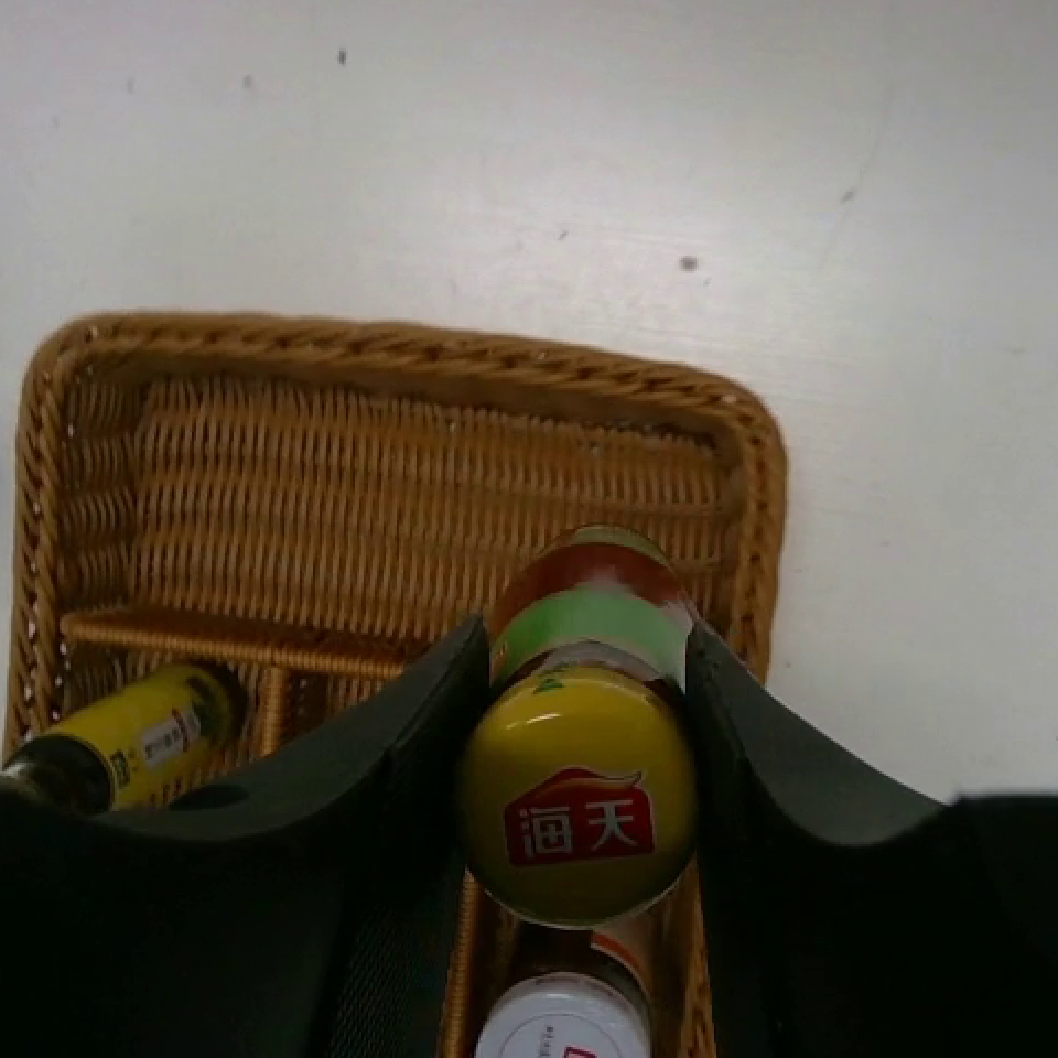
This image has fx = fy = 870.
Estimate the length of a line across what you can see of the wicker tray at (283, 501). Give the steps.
Real size ~ 29.2 cm
Opposite edges: (16, 532), (776, 566)
Size in pixels = sqrt((776 - 16)**2 + (566 - 532)**2) = 761 px
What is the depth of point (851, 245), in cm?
36.9
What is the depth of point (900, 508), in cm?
37.8
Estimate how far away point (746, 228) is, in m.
0.37
